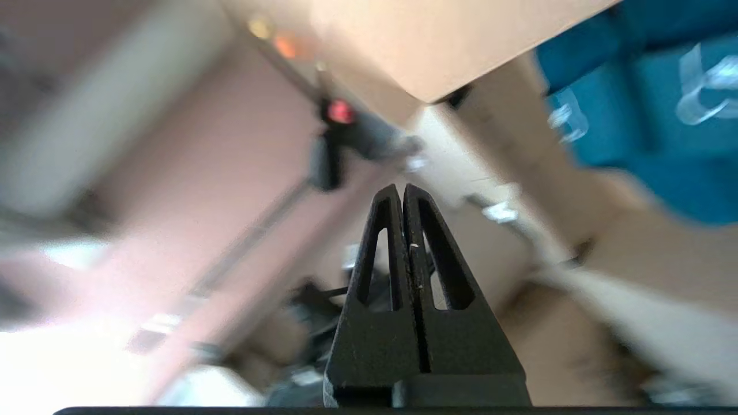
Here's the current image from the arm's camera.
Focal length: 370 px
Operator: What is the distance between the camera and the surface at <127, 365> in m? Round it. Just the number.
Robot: 1.2
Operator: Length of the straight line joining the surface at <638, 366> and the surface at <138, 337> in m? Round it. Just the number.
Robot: 1.5
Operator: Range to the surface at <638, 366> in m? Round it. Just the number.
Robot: 1.0
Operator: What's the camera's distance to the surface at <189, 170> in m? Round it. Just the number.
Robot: 1.3
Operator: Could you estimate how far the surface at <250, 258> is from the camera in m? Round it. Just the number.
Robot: 1.3
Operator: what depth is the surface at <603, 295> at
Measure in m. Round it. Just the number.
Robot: 0.9
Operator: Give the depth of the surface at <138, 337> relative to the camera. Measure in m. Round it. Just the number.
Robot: 1.2
